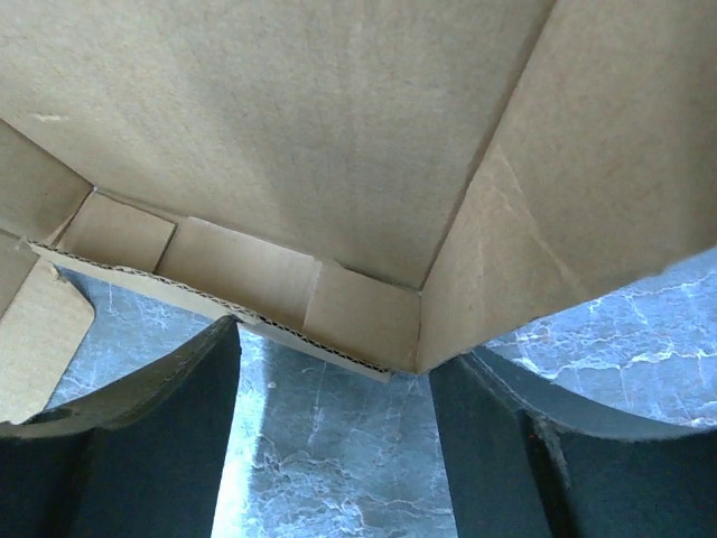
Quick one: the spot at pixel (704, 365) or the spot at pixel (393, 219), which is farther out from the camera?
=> the spot at pixel (704, 365)
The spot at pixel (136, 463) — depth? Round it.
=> 7cm
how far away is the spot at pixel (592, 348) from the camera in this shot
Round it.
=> 16cm
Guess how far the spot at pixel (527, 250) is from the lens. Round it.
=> 7cm
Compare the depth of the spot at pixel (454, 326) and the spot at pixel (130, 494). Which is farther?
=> the spot at pixel (454, 326)
